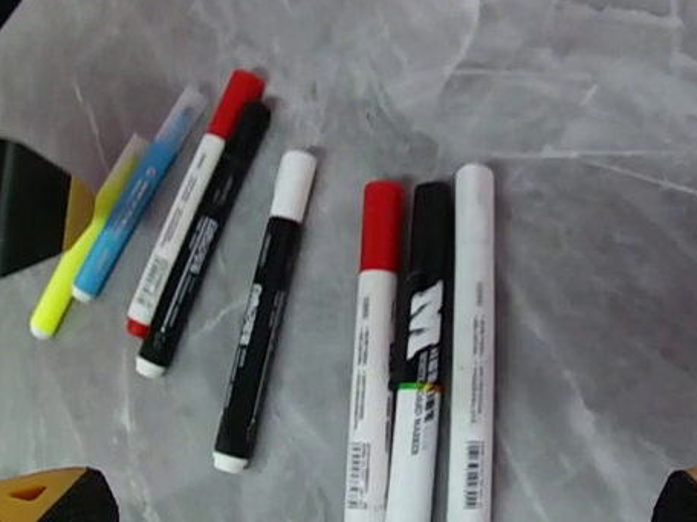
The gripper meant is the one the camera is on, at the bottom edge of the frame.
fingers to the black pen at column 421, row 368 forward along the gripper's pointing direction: 117 millimeters.
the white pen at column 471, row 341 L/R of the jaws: Right.
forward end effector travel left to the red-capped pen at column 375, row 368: 123 millimeters.
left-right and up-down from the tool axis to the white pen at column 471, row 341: Right by 30 millimeters, then down by 65 millimeters.
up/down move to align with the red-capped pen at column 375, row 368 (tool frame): Down by 81 millimeters.
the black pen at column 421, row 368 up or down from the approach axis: Down.
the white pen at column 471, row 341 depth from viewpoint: 226 millimeters.
